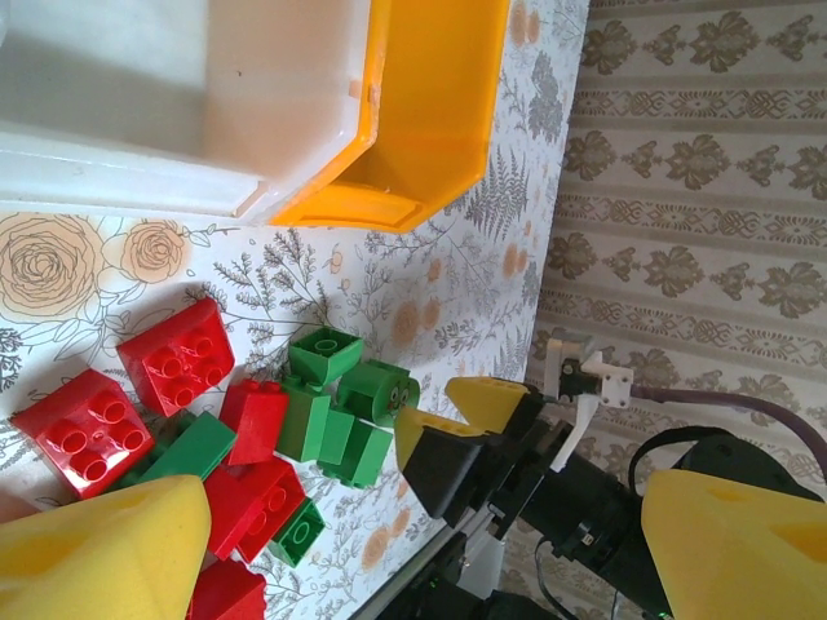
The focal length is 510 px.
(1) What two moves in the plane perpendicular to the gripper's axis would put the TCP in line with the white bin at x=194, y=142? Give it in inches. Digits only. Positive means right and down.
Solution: -3.9, -1.7
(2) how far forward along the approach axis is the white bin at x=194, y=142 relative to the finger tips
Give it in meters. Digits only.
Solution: 0.156
